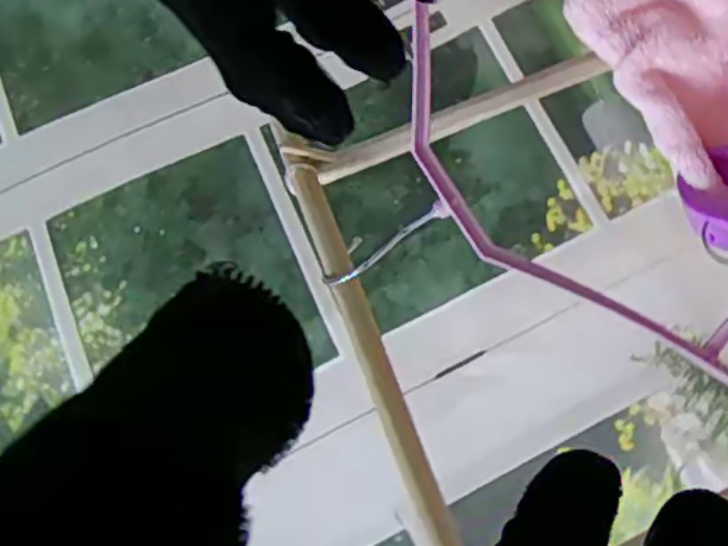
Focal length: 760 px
Operator: Estimate the camera's range to point [453, 319]. [mm] Just the number.
Robot: 650
Operator: I want to know how far point [60, 78] is from the camera. [mm] Just the number.
Robot: 908
Operator: camera to point [253, 212] distance pls
[mm] Just the number.
Robot: 804
Operator: What distance is point [355, 545] from the camera at, in mm? Just the number.
Robot: 608
